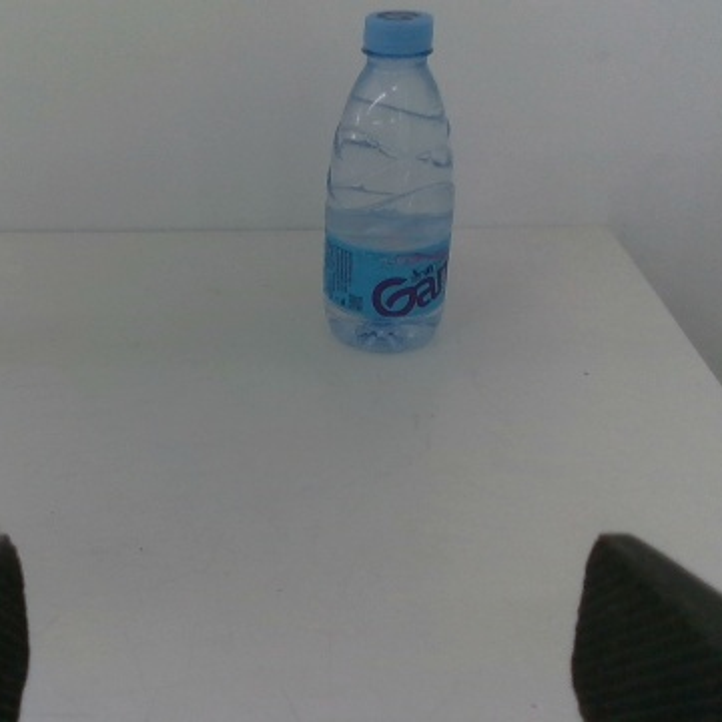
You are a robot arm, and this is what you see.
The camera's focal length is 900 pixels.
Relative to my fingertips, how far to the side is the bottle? 5.8 centimetres right
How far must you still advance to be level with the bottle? 34.0 centimetres
